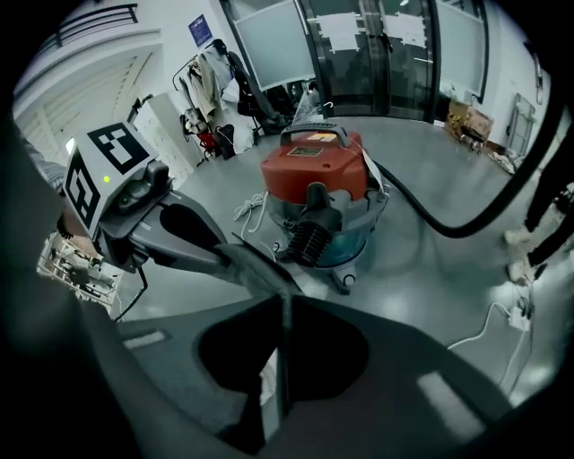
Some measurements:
**Question:** Say the depth of pixel (180, 252).
**Answer:** 10.9 centimetres

**Question:** Relative to the camera, is pixel (308, 246) nearer than pixel (192, 194)? Reply YES or NO.
**Answer:** YES

**Question:** Please compare pixel (243, 237) and pixel (368, 180) and say which is nearer to the camera.
**Answer:** Pixel (368, 180)

